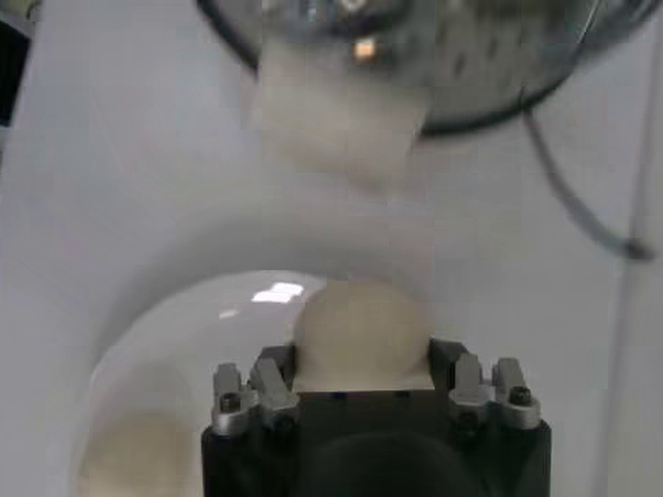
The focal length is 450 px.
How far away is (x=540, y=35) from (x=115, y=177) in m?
0.348

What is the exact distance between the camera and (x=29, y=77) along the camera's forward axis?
395 mm

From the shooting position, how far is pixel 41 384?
1.241 feet

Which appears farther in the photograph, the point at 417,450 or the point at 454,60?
the point at 454,60

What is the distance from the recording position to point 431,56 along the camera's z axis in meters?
0.268

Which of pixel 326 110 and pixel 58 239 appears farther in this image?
pixel 58 239

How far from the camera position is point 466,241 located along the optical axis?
0.420 metres

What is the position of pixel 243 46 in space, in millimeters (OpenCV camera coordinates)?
(-50, -116, 260)

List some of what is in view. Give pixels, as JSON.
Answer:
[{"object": "dark cord", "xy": [577, 203]}]

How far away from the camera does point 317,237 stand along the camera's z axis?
0.408 meters

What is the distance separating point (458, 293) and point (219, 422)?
12.45 inches

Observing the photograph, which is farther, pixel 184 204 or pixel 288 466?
pixel 184 204

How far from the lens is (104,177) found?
395 mm

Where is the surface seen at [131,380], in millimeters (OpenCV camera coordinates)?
(-164, 108, 369)

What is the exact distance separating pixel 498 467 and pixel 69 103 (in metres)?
0.432

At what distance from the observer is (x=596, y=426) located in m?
0.418

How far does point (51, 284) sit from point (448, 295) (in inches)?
13.77

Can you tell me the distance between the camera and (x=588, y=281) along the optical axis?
1.405 ft
